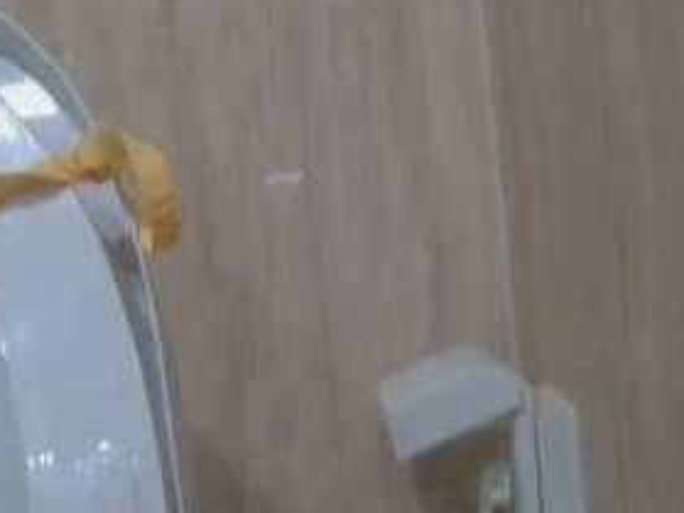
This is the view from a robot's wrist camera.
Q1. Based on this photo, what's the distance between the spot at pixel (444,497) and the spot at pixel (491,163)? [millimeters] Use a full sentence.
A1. The straight-line distance between the spot at pixel (444,497) and the spot at pixel (491,163) is 241mm.

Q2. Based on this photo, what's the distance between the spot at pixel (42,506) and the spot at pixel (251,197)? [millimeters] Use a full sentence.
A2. The straight-line distance between the spot at pixel (42,506) and the spot at pixel (251,197) is 383mm.

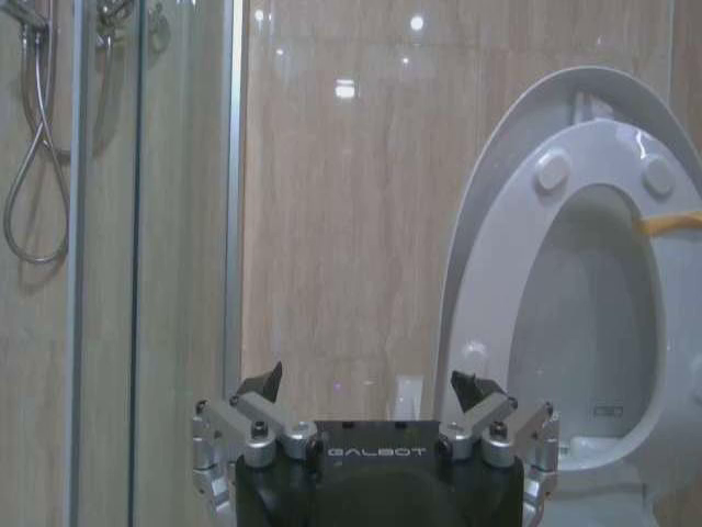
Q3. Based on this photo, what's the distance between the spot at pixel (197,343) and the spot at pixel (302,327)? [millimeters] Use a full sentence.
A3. The straight-line distance between the spot at pixel (197,343) and the spot at pixel (302,327) is 225mm.

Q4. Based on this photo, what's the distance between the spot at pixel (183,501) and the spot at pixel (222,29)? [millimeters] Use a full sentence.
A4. The straight-line distance between the spot at pixel (183,501) and the spot at pixel (222,29) is 788mm.

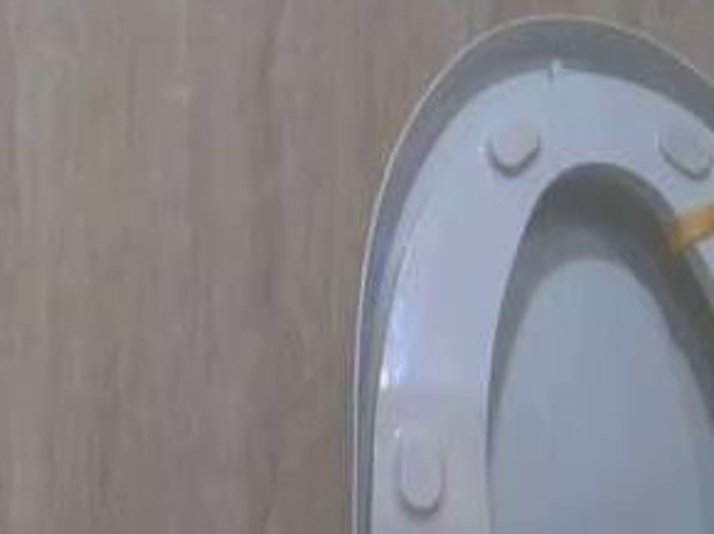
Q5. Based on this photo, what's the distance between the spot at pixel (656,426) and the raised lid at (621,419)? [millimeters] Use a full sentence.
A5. The straight-line distance between the spot at pixel (656,426) and the raised lid at (621,419) is 26mm.

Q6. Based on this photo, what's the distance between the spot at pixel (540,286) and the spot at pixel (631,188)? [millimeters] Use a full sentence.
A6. The straight-line distance between the spot at pixel (540,286) and the spot at pixel (631,188) is 85mm.

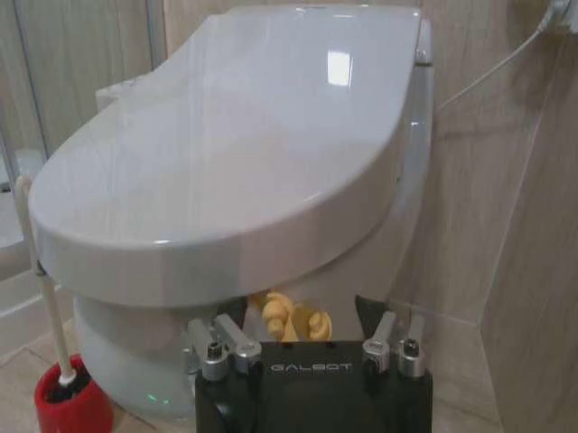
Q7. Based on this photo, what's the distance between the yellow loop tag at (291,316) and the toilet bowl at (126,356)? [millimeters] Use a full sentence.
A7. The straight-line distance between the yellow loop tag at (291,316) and the toilet bowl at (126,356) is 118mm.

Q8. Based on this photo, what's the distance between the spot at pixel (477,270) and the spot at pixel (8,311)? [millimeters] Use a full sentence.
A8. The straight-line distance between the spot at pixel (477,270) and the spot at pixel (8,311) is 1103mm.

